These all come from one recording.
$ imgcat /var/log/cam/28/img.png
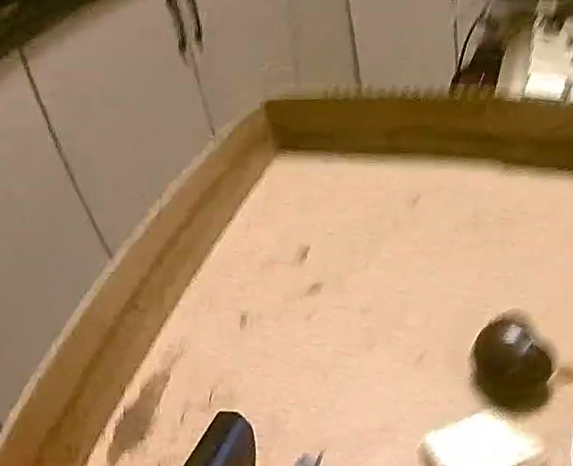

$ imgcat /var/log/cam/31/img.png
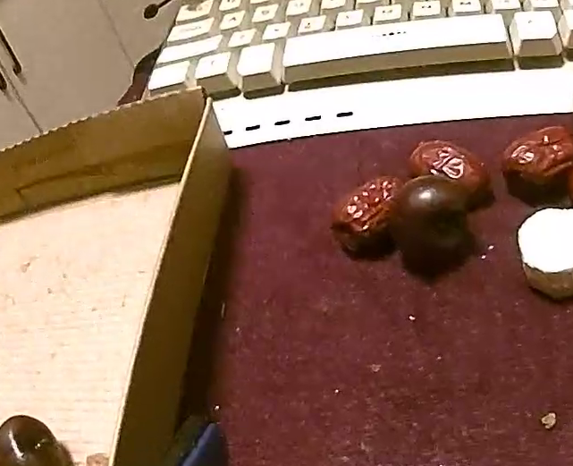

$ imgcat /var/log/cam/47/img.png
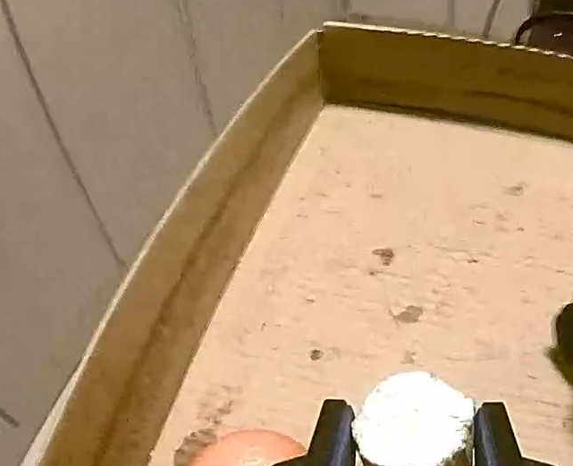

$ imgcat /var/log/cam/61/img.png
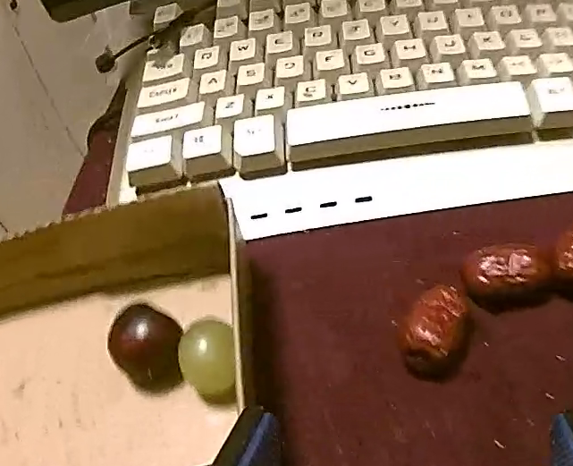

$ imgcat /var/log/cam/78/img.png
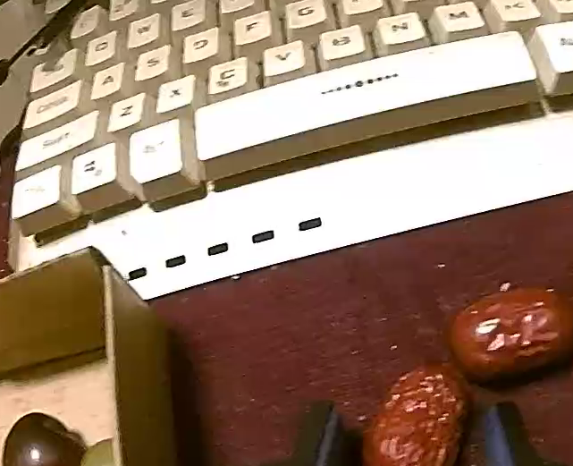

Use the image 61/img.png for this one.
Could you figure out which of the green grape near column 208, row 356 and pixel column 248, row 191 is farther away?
Pixel column 248, row 191.
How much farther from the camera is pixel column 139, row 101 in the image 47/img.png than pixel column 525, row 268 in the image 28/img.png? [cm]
78.8 cm.
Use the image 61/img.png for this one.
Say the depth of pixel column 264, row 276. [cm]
21.4 cm.
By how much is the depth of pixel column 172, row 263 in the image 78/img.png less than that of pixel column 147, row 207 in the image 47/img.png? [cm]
93.7 cm.
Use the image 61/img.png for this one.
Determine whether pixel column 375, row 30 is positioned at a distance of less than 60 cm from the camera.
Yes.
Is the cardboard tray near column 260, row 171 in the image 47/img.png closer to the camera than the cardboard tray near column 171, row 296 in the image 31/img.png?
No.
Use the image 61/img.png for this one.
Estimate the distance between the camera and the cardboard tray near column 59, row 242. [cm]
20.6 cm.
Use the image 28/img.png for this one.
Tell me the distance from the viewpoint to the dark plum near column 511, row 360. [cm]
16.0 cm.
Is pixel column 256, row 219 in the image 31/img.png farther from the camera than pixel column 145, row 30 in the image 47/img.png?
No.
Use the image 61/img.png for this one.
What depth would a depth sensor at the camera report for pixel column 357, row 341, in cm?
18.6 cm.
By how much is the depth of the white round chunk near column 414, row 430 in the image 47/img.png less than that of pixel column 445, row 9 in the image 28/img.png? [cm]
140.5 cm.
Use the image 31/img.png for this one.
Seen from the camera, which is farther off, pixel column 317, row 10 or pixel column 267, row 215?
Pixel column 317, row 10.
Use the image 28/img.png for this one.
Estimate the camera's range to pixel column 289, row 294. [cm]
23.0 cm.
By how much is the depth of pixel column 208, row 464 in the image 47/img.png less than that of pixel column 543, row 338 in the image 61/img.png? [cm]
5.3 cm.
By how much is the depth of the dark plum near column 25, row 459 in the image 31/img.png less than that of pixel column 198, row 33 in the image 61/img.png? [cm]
12.9 cm.
